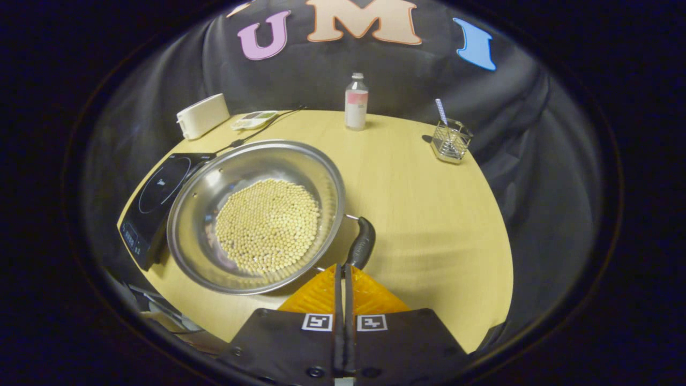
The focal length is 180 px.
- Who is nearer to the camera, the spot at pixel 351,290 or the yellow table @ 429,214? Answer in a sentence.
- Of the yellow table @ 429,214 and the spot at pixel 351,290, the one nearer the lens is the spot at pixel 351,290.
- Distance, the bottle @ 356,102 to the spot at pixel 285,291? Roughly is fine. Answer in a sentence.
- Between the bottle @ 356,102 and the spot at pixel 285,291, the distance is 19 inches.
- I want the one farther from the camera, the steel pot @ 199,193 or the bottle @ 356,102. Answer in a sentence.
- Given the steel pot @ 199,193 and the bottle @ 356,102, the farther one from the lens is the bottle.
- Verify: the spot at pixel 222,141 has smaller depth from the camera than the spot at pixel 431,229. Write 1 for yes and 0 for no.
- 0
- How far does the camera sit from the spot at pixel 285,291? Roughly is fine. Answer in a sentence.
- From where the picture was taken, the spot at pixel 285,291 is about 7 inches away.
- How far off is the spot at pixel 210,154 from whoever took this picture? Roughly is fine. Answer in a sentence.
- The z-distance from the camera to the spot at pixel 210,154 is 12 inches.
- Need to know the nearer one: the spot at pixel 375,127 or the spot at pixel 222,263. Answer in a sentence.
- From the camera's viewpoint, the closer of the spot at pixel 375,127 and the spot at pixel 222,263 is the spot at pixel 222,263.
